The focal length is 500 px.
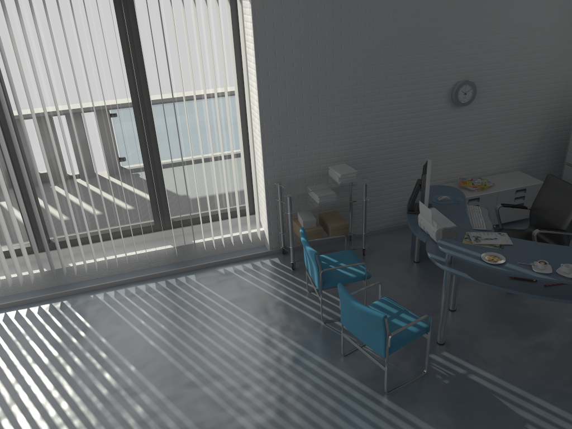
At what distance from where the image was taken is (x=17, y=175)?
15.9 feet

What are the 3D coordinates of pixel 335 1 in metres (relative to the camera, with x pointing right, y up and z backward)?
(0.46, 1.97, -4.59)

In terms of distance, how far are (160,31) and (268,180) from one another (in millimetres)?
1779

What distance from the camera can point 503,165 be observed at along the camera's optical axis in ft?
19.5

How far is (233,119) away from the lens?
5338mm

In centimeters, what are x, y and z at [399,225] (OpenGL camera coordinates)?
(133, -13, -580)

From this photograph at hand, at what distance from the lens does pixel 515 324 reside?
416cm

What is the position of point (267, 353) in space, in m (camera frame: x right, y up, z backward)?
(-0.15, -1.12, -3.99)

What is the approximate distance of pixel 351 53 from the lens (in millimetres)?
4825

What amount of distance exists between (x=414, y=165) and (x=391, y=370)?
2.59 meters

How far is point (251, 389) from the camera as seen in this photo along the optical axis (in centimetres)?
366

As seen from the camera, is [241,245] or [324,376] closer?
[324,376]

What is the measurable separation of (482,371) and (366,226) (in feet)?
6.23

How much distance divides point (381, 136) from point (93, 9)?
307 cm

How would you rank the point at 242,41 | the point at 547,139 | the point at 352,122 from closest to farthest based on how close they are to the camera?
the point at 242,41 → the point at 352,122 → the point at 547,139

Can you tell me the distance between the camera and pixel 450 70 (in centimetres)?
523

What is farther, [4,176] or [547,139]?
[547,139]

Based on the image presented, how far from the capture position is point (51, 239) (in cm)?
526

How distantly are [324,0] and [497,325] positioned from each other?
326cm

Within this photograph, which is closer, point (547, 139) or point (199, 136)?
point (199, 136)

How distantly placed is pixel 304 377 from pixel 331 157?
7.80 ft

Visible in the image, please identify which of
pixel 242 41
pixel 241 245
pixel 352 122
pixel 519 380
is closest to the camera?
pixel 519 380

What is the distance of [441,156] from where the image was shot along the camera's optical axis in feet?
18.5
